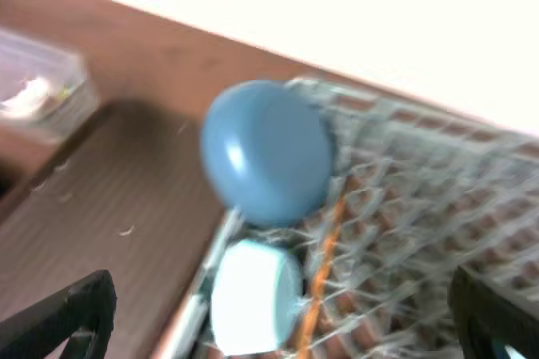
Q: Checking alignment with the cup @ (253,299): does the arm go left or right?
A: Easy: left.
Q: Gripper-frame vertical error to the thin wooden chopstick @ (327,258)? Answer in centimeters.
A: It's 20.6 centimeters down in the gripper's frame.
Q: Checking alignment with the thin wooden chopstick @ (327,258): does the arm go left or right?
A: Easy: right.
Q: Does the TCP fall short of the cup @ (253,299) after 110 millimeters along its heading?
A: yes
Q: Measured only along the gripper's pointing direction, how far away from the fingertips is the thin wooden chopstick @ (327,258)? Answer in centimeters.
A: I'd say 27.7 centimeters.
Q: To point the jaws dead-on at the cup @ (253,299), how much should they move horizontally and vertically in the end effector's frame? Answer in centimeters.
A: The gripper should go 2.9 centimeters left and 15.1 centimeters down.
